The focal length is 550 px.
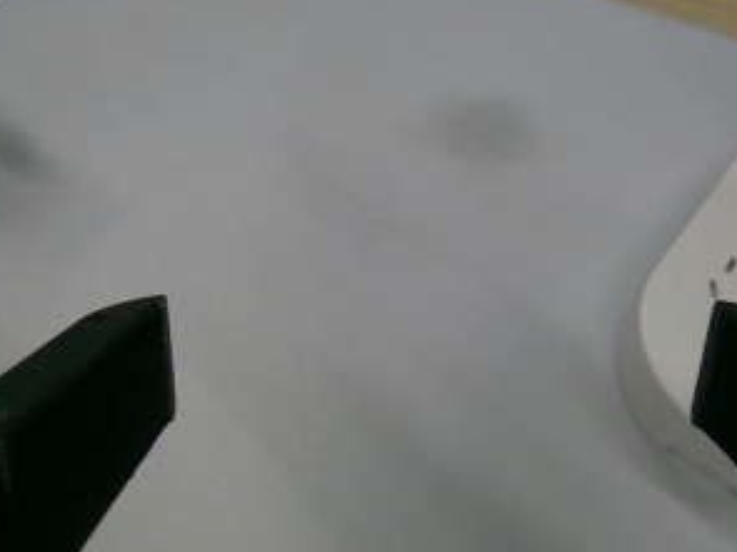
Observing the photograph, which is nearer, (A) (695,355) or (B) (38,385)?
(B) (38,385)

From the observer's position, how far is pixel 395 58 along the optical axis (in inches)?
13.57

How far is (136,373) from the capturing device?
0.081m

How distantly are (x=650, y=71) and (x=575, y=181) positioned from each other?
105 mm

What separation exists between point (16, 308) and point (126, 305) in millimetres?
216

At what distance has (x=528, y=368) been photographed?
8.56 inches

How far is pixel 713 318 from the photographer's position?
0.087 m

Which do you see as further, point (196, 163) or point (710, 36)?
point (710, 36)

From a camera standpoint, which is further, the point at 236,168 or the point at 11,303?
the point at 236,168

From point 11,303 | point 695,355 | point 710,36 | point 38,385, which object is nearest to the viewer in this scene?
point 38,385

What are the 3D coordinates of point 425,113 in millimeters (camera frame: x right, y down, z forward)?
(33, -94, 311)

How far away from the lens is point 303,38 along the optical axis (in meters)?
0.367

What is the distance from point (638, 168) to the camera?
0.272 meters

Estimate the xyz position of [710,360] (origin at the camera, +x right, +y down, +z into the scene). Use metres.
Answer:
(0.056, 0.014, 0.087)

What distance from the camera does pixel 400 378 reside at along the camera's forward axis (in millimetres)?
220

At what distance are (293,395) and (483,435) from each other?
0.076 metres

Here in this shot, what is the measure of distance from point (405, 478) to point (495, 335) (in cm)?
6.9

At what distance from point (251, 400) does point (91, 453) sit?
0.504 feet

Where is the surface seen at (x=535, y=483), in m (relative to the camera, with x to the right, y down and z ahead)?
(0.060, 0.074, 0.192)

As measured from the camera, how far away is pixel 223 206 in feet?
0.935

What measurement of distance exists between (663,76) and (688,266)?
6.47 inches

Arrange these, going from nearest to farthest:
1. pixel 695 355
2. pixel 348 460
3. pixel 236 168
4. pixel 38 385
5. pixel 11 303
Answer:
pixel 38 385
pixel 695 355
pixel 348 460
pixel 11 303
pixel 236 168

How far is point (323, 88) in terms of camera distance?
33.4cm
